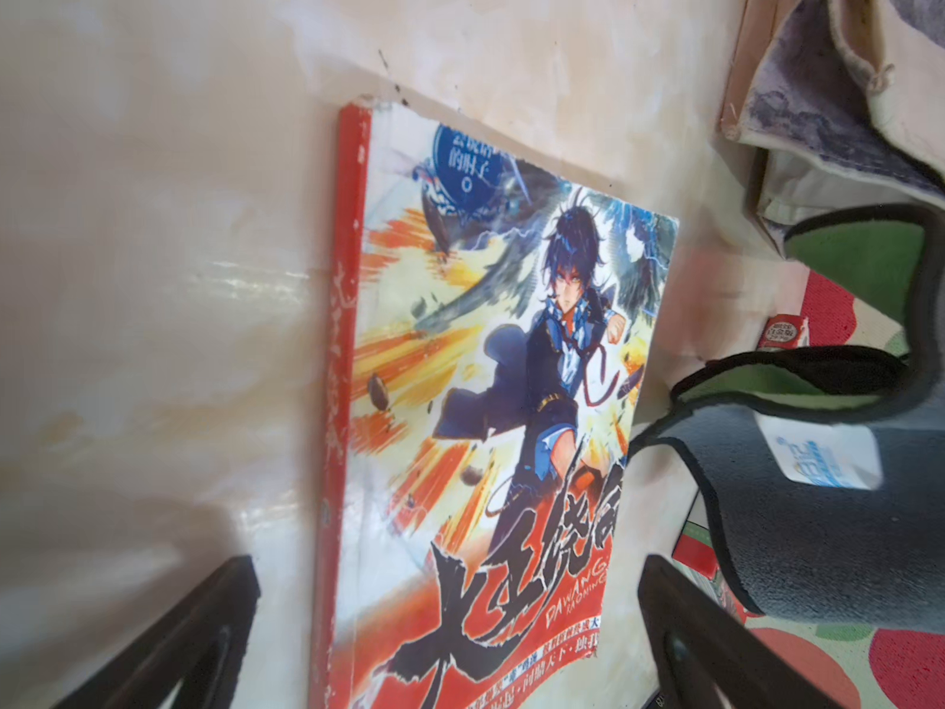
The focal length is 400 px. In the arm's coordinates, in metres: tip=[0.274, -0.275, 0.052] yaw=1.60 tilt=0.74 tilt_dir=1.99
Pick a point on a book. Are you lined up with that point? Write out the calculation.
Book: pixel (501, 398)
Going straight down, the gripper lands at: (395, 524)
Offset right in the image ≈ 0.040 m
Offset up in the image ≈ 0.027 m
Image right, in the arm's axes = (cos(yaw), sin(yaw)) = (cos(1.60), sin(1.60)) = (-0.029, 1.000)
Image up, in the arm's axes = (-sin(yaw), cos(yaw)) = (-1.000, -0.029)
Move = offset right × image right + offset up × image up = 0.040 × (-0.029, 1.000) + 0.027 × (-1.000, -0.029) = (-0.028, 0.039) m
Goal = tip + move = (0.274, -0.275) + (-0.028, 0.039) = (0.246, -0.236) m
Length of the move = √((-0.028)² + 0.039²) = 0.048 m
Lined up (within 0.02 m)? 0.048 ≥ 0.02, so no
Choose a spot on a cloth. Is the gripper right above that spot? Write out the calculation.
Cloth: pixel (870, 490)
Going straight down, the gripper lands at: (395, 524)
Offset right in the image ≈ 0.185 m
Offset up in the image ≈ -0.022 m (measured in the arm's xy plane; from this camera angle, the point appears above the landing spot)
Image right, in the arm's axes = (cos(yaw), sin(yaw)) = (cos(1.60), sin(1.60)) = (-0.029, 1.000)
Image up, in the arm's axes = (-sin(yaw), cos(yaw)) = (-1.000, -0.029)
Move = offset right × image right + offset up × image up = 0.185 × (-0.029, 1.000) + (-0.022) × (-1.000, -0.029) = (0.017, 0.186) m
Goal = tip + move = (0.274, -0.275) + (0.017, 0.186) = (0.291, -0.089) m
Length of the move = √(0.017² + 0.186²) = 0.187 m
Lined up (within 0.02 m)? 0.187 ≥ 0.02, so no
